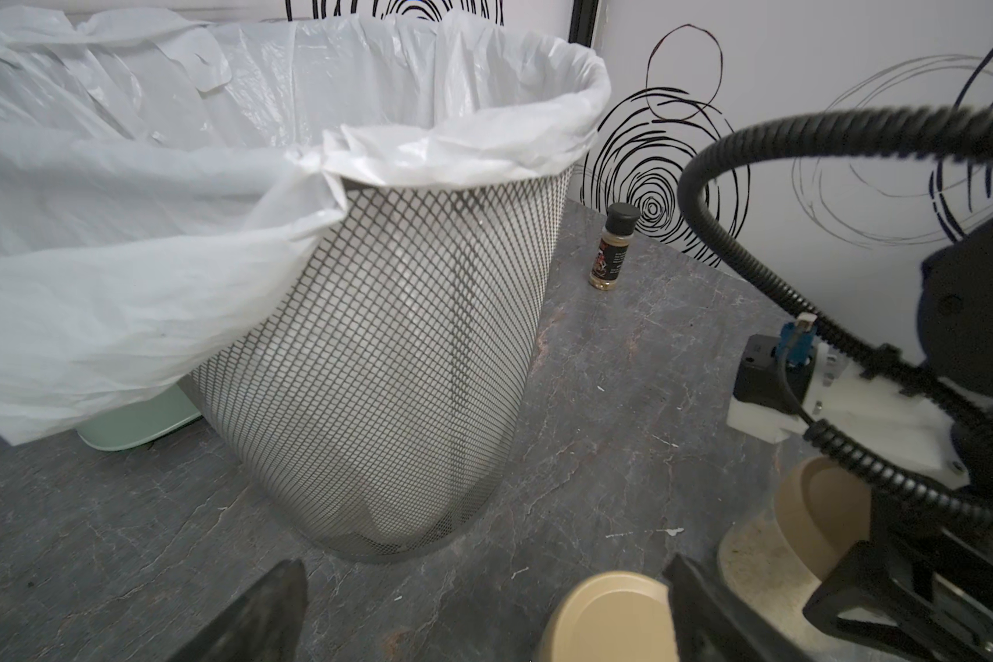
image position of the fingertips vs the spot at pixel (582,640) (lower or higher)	higher
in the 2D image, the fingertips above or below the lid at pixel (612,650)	above
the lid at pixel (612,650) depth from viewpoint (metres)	0.174
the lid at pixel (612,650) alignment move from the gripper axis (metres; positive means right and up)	(0.058, -0.102)
